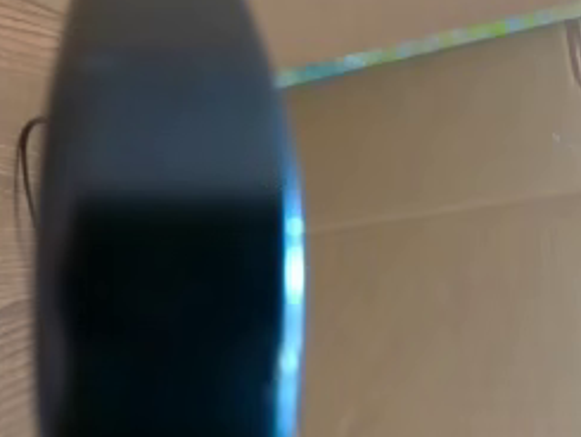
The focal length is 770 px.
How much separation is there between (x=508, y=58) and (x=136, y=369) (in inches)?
43.10

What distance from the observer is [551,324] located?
105.4 cm

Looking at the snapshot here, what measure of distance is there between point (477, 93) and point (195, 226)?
1.087 metres

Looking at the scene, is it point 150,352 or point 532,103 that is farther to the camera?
point 532,103

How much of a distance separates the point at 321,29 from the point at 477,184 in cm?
31.4

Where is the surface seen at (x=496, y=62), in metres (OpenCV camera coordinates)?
(0.264, -0.204, 1.082)

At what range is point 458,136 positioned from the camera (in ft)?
3.593

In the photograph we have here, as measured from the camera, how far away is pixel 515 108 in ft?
3.523

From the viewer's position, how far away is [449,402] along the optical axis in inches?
42.79

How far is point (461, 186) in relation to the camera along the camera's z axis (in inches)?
43.05

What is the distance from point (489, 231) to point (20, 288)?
690 millimetres

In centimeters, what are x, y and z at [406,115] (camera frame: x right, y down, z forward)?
(15.4, -14.2, 111.7)

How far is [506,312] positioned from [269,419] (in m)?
1.066

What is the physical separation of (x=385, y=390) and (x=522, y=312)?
0.210 meters

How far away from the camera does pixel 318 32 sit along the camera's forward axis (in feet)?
3.064

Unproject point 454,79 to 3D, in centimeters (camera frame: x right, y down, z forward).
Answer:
(21.4, -18.7, 110.0)

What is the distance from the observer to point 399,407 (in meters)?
1.105

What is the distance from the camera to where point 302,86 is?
116.5 centimetres

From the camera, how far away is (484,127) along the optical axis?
3.564 ft

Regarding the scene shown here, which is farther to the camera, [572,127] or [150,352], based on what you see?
[572,127]

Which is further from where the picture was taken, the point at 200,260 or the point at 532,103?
the point at 532,103
